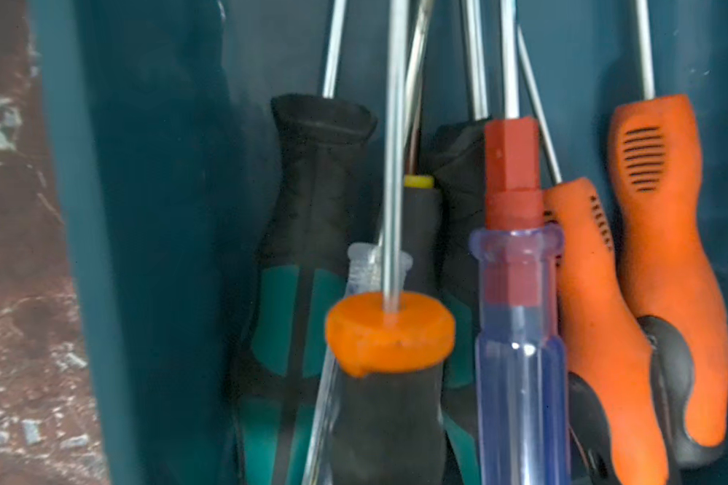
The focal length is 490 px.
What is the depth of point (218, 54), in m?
0.121
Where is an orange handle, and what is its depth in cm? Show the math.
Location: (654, 145)
Edges: (643, 101), (699, 466)
Size in the image = √((699 − 643)² + (466 − 101)²) = 369 px
Physical size ≈ 9.7 cm
Depth = focal length × physical size ÷ size in the image = 490 × 9.7 ÷ 369 = 12.9 cm
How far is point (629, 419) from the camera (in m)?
0.121
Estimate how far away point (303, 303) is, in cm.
11.5
